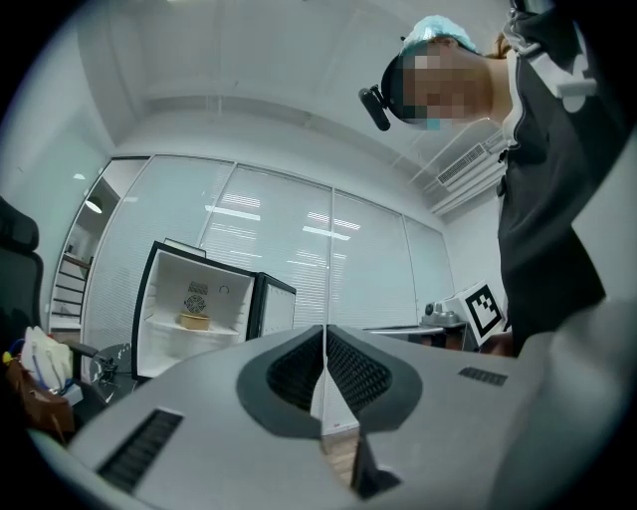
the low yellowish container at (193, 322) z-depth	0.4 meters
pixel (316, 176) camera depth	1.6 meters
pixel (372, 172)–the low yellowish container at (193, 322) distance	2.5 meters
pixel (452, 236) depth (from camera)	2.3 meters
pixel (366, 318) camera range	1.3 meters
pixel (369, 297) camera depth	1.4 meters
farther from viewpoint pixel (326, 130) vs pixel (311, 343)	pixel (326, 130)
